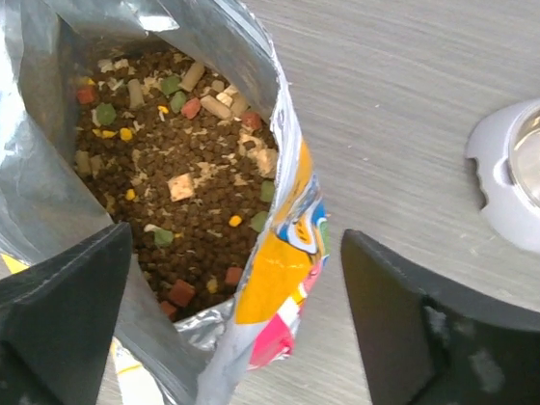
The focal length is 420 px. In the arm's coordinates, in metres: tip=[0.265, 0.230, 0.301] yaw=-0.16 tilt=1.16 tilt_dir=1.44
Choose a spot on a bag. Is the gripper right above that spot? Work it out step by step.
Bag: pixel (63, 11)
Going straight down, the gripper lands at: (256, 284)
Gap right in the picture ~ -0.098 m
Gap up in the picture ~ 0.130 m
Picture right, in the arm's axes = (cos(yaw), sin(yaw)) = (cos(-0.16), sin(-0.16)) = (0.987, -0.159)
Picture up, in the arm's axes = (-sin(yaw), cos(yaw)) = (0.159, 0.987)
Move = gap right * picture right + gap up * picture up = -0.098 * (0.987, -0.159) + 0.130 * (0.159, 0.987) = (-0.076, 0.144) m
Goal = tip + move = (0.265, 0.230) + (-0.076, 0.144) = (0.189, 0.374) m
Distance to move = sqrt((-0.076)**2 + 0.144**2) = 0.163 m
Lined up (within 0.02 m)? 0.163 >= 0.02, so no
